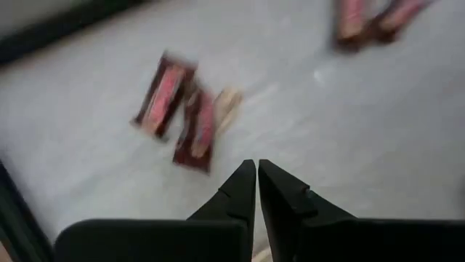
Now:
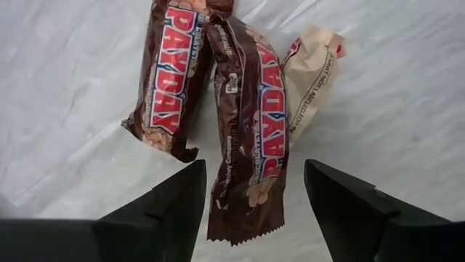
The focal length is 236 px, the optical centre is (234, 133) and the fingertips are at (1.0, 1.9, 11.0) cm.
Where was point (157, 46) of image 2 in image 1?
[158, 83]
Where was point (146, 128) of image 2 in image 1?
[145, 121]
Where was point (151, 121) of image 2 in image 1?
[148, 117]
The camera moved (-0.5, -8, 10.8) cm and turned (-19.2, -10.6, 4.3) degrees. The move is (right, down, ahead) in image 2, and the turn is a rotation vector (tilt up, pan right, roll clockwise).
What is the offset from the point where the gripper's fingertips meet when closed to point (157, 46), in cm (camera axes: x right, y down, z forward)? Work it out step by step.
In image 1: (158, 83)
Lens distortion: small
With the camera's turn undone = (158, 83) rotated by (19.2, 10.6, -4.3) degrees = (191, 0)
Disparity in y = 0 − 46 = -46 px
Pixels from centre = 0 − 133 = -133 px
Depth = (focal length × move down − pixels from centre × move ahead) ÷ disparity = (236 × (-8) − (-133) × 10.8) ÷ (-46) = (-1888 − (-1436.4)) ÷ (-46) = -451.6 ÷ (-46) = 9.8 cm
Right of the camera = (x − centre x) × depth ÷ focal length = (157 − 234) × 9.8 ÷ 236 = -3.2 cm
Down from the camera = (y − centre y) × depth ÷ focal length = (46 − 133) × 9.8 ÷ 236 = -3.6 cm
Offset = (right, down, depth) − fingertips = (-3.2, -3.6, 9.8) − (1.0, 1.9, 11.0) = (-4.2, -5.5, -1.2) cm
Is that point where the fingertips would close? no
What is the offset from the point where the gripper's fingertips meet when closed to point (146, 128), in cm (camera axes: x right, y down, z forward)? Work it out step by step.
In image 1: (145, 121)
Lens distortion: small
With the camera's turn undone = (145, 121) rotated by (19.2, 10.6, -4.3) degrees = (184, 45)
Disparity in y = 45 − 128 = -83 px
Pixels from centre = 45 − 133 = -88 px
Depth = (focal length × move down − pixels from centre × move ahead) ÷ disparity = (236 × (-8) − (-88) × 10.8) ÷ (-83) = (-1888 − (-950.4)) ÷ (-83) = -937.6 ÷ (-83) = 11.3 cm
Right of the camera = (x − centre x) × depth ÷ focal length = (146 − 234) × 11.3 ÷ 236 = -4.2 cm
Down from the camera = (y − centre y) × depth ÷ focal length = (128 − 133) × 11.3 ÷ 236 = -0.2 cm
Offset = (right, down, depth) − fingertips = (-4.2, -0.2, 11.3) − (1.0, 1.9, 11.0) = (-5.2, -2.1, 0.3) cm
Is that point where the fingertips would close? no
